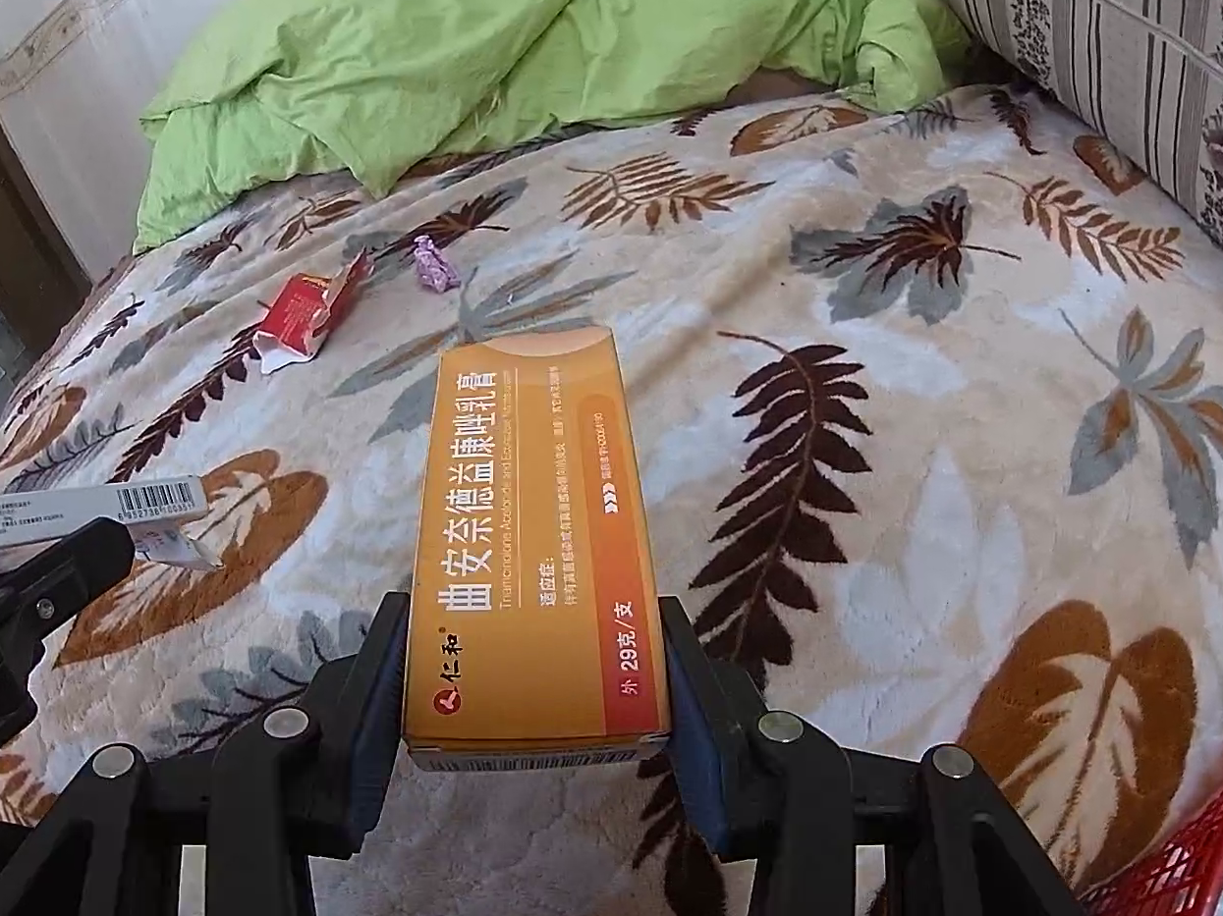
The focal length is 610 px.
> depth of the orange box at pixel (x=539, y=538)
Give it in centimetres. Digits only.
11.5
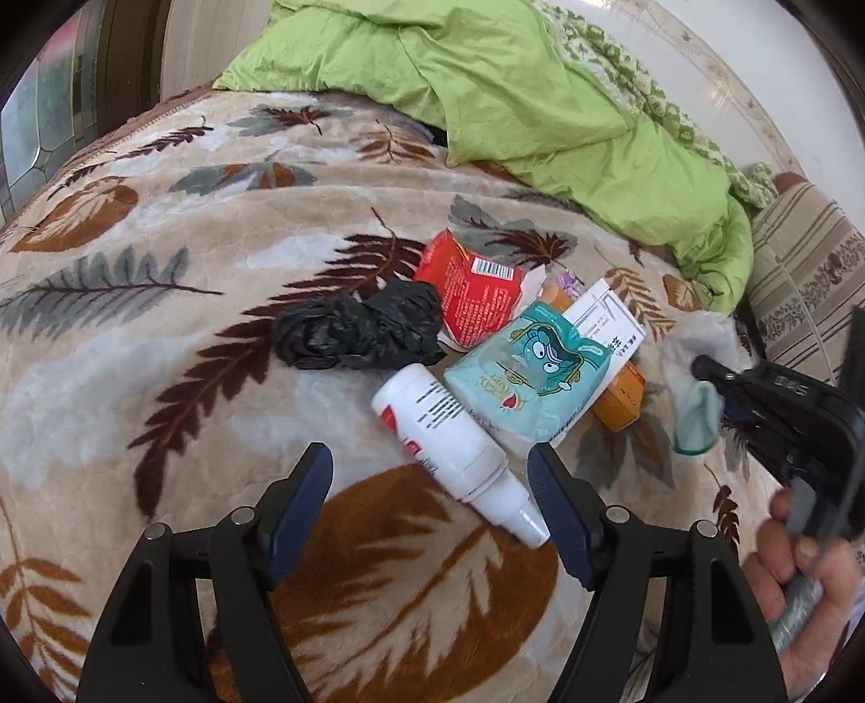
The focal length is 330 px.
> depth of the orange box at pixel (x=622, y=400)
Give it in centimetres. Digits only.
18.7
